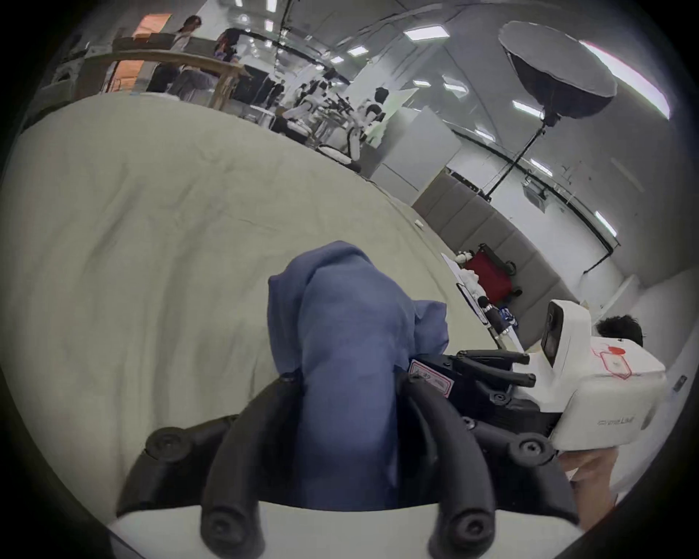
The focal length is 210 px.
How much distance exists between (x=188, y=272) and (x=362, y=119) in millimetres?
3019

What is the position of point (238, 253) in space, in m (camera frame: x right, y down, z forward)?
(-0.110, -0.026, 0.184)

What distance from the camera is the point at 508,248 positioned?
804mm

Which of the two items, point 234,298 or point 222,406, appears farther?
point 234,298

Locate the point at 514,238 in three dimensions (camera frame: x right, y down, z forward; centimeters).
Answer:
(79.0, -20.0, 78.5)

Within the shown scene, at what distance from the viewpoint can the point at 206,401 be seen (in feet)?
0.295

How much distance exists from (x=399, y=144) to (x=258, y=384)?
11.209 ft

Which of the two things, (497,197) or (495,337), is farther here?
(497,197)

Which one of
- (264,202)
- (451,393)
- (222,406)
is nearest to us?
(222,406)

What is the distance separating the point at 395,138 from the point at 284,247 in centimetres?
341.0

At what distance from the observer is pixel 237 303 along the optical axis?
0.150 meters

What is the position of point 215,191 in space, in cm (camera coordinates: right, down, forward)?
(-18.0, -11.9, 22.3)

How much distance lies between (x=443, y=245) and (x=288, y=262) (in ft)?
3.182

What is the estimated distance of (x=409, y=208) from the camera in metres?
1.188

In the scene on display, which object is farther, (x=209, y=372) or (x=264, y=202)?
(x=264, y=202)

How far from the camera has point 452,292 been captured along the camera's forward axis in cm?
53.3

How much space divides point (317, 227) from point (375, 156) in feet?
11.179

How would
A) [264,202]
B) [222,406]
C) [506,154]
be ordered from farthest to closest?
[506,154], [264,202], [222,406]

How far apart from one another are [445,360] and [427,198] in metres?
1.310

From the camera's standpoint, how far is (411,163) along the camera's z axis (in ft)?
9.608

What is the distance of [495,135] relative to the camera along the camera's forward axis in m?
5.577

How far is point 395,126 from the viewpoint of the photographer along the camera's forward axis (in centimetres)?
281.7

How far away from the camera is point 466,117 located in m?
5.659
